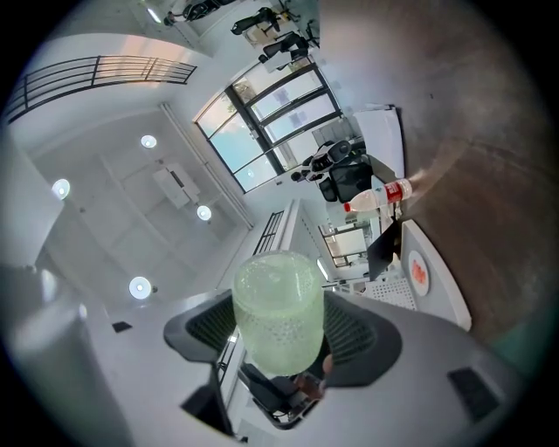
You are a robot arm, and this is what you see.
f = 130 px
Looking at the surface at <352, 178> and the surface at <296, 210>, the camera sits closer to the surface at <352, 178>.
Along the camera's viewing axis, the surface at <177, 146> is three hundred fifty centimetres out.
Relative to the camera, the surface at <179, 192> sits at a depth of three hundred forty-six centimetres.
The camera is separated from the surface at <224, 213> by five hundred thirty-nine centimetres.
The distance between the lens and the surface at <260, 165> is four hundred twenty-four centimetres.
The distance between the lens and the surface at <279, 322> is eight centimetres.
